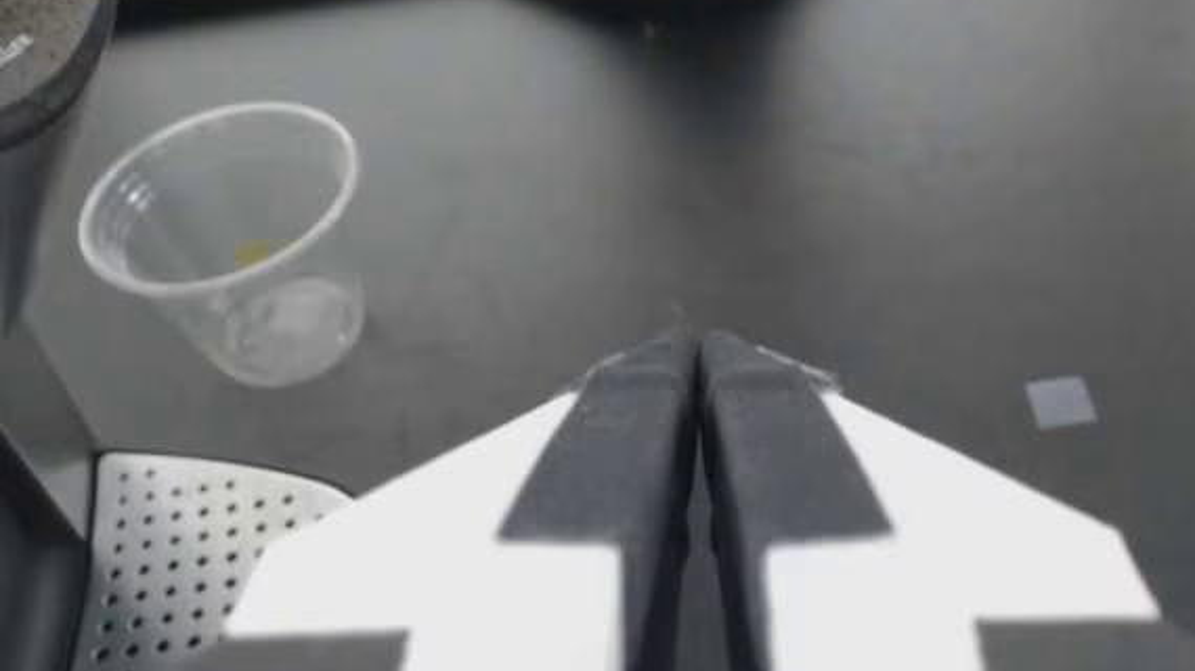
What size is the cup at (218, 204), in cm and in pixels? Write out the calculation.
True size ≈ 9.2 cm
Opposite edges: (216, 110), (224, 372)
Apparent size = sqrt((224 - 216)^2 + (372 - 110)^2) = 262 px
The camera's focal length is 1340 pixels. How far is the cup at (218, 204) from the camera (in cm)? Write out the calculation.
Distance = focal length * true size / apparent size = 1340 * 9.2 / 262 = 47.1 cm
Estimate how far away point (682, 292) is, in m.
0.476
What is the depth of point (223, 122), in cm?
46.9
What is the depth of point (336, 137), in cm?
45.6
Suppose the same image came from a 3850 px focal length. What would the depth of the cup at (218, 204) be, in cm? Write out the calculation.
Distance = focal length * true size / apparent size = 3850 * 9.2 / 262 = 135.2 cm
